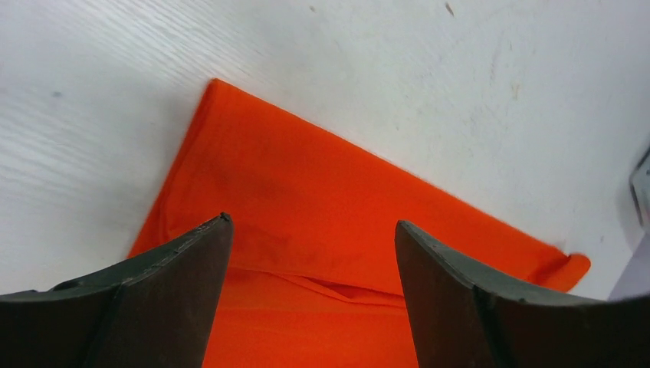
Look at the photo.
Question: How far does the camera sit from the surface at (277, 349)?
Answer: About 0.283 m

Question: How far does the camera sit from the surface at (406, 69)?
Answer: About 0.264 m

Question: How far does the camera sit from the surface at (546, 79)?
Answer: About 0.356 m

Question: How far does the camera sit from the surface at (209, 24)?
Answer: About 0.188 m

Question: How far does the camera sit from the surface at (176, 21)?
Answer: About 0.180 m

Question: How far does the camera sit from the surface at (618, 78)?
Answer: About 0.428 m

